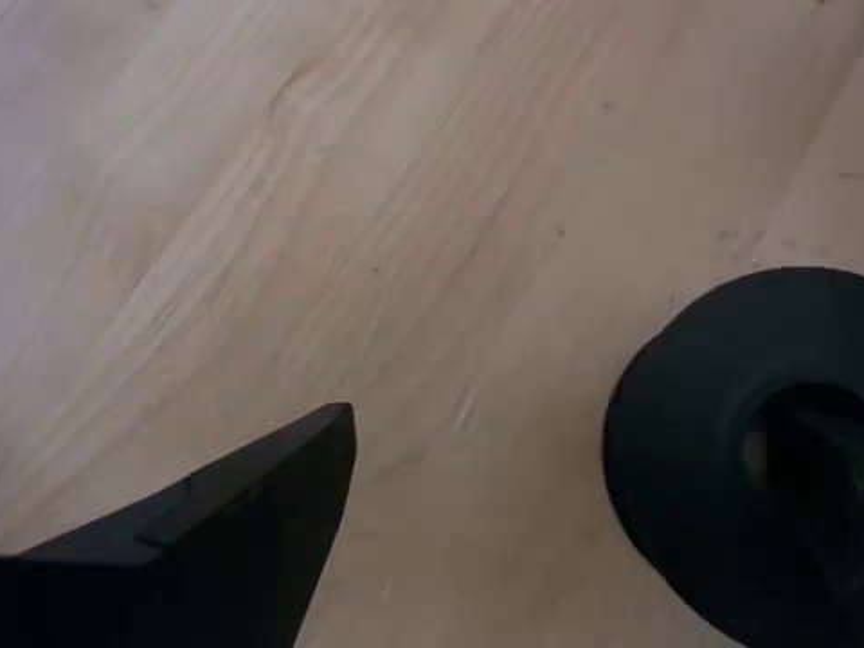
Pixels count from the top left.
How far left or right of the fingertips is the round black spool?
right: 48 millimetres
Determine if the end effector, advanced 20 millimetres along its pointing direction, would still be short of the round black spool.
no
